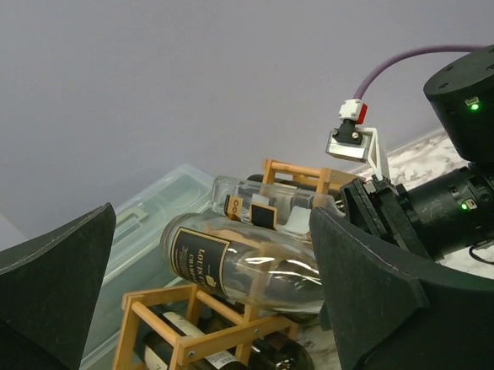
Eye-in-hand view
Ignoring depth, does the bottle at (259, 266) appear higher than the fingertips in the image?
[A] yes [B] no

B

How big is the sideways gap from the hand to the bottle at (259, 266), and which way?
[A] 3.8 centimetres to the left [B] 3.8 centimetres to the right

B

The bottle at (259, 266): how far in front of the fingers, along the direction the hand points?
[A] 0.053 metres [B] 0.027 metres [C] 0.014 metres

A

